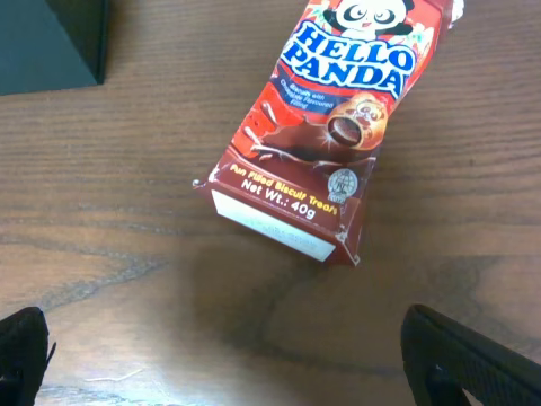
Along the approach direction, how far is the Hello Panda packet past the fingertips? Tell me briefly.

Around 5.9 cm to go.

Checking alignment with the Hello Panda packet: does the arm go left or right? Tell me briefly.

Hmm, right.

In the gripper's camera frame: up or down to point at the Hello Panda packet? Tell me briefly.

It's up.

